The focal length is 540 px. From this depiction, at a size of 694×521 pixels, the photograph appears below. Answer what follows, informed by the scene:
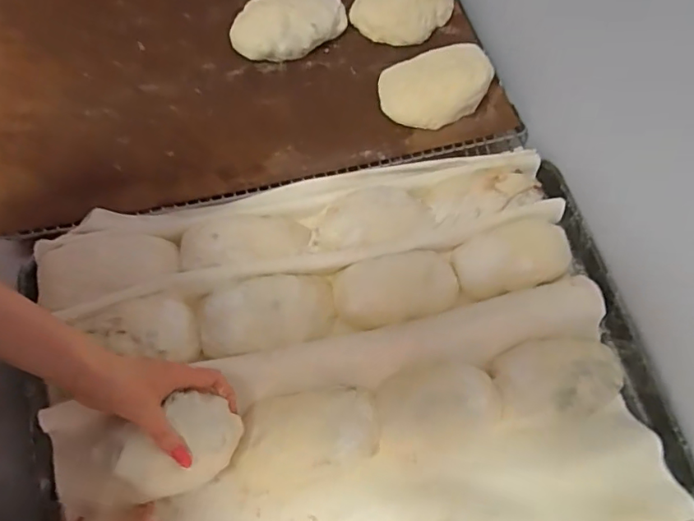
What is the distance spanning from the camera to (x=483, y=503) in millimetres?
496

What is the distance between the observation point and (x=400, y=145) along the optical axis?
63.9 cm

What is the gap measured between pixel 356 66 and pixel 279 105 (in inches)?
4.37

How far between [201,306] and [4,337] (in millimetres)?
180

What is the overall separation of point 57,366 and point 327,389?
0.238 m

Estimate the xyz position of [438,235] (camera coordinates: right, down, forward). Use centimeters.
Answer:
(9.6, -2.6, 57.4)

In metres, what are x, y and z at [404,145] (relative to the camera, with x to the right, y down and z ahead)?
(0.067, -0.134, 0.642)

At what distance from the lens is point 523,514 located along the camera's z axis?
492 mm

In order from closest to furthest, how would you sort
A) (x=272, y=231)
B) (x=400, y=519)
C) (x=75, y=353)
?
(x=75, y=353) → (x=400, y=519) → (x=272, y=231)

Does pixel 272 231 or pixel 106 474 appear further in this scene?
pixel 272 231

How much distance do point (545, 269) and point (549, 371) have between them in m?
0.112

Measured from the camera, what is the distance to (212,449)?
44.5 cm

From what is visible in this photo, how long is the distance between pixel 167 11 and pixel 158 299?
0.370m

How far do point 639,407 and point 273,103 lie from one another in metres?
0.518

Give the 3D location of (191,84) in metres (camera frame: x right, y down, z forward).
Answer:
(-0.183, -0.206, 0.628)

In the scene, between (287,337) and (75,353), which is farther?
(287,337)

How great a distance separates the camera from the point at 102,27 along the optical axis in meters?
0.631

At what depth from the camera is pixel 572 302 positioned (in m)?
0.568

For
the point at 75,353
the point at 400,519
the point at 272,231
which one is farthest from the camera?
the point at 272,231

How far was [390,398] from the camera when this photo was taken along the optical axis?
52.7cm

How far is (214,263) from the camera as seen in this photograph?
1.747 feet

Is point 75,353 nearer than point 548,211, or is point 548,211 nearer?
point 75,353

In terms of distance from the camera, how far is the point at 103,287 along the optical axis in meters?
0.503
